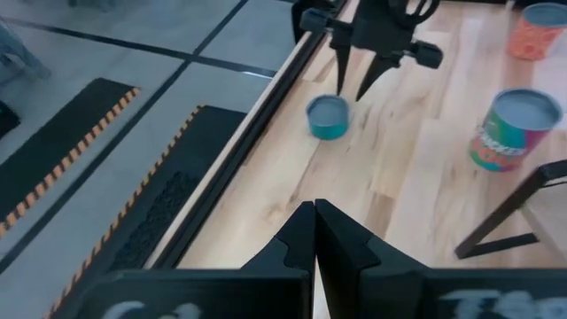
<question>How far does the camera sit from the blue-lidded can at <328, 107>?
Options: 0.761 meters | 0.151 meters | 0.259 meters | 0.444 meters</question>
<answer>0.444 meters</answer>
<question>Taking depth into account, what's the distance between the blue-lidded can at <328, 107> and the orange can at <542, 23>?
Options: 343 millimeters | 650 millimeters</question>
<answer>343 millimeters</answer>
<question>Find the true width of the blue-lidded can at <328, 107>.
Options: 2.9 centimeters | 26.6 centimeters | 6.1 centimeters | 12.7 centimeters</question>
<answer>6.1 centimeters</answer>
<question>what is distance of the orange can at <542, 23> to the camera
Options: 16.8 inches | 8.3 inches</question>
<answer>16.8 inches</answer>
